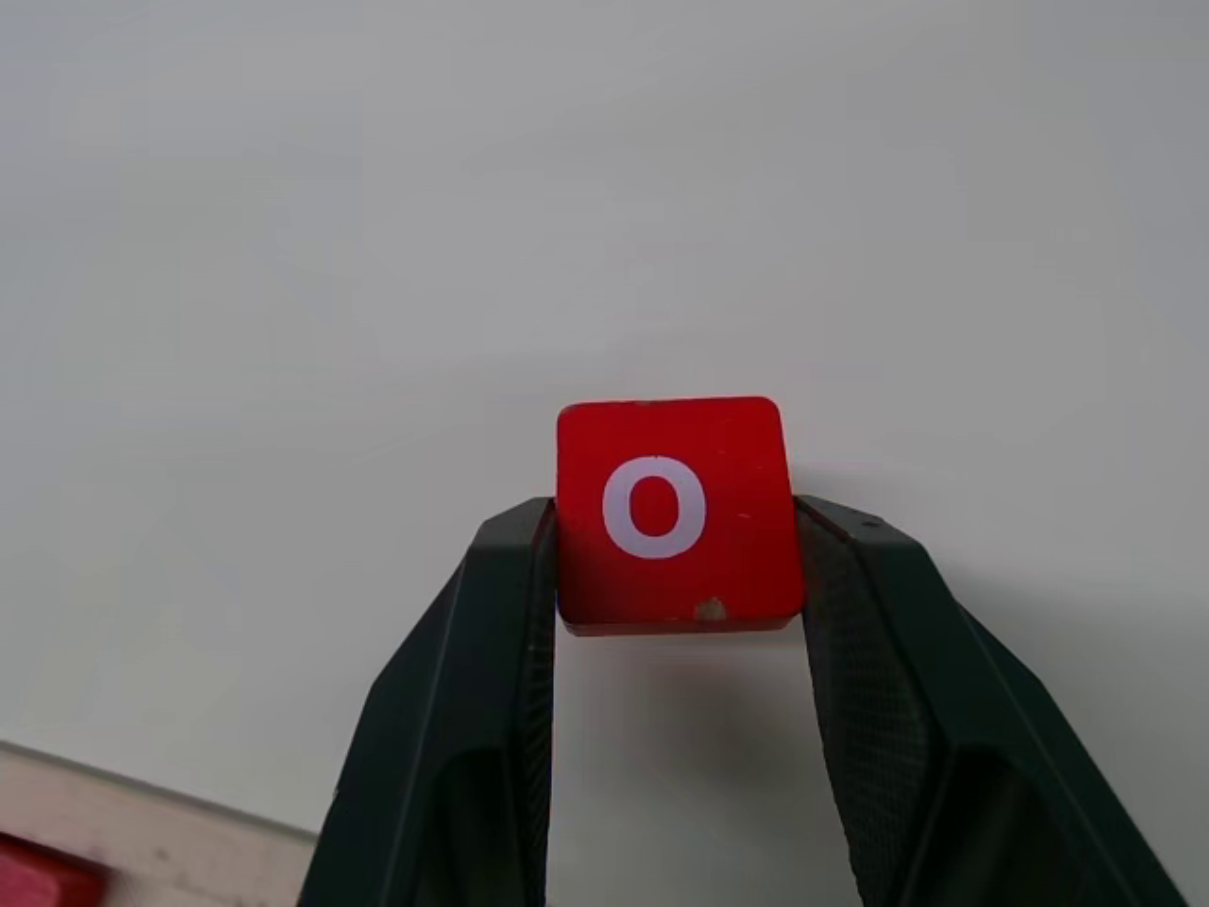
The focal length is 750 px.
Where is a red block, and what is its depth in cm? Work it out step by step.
Pixel: (677, 524)
Opposite edges: (557, 518), (793, 512)
Span in pixels = sqrt((793 - 557)**2 + (518 - 512)**2) = 236 px
Real span ~ 3.0 cm
Depth = focal length * real span / span in pixels = 750 * 3.0 / 236 = 9.5 cm
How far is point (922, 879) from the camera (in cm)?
6.4
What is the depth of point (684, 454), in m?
0.098
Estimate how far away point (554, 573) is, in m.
0.091
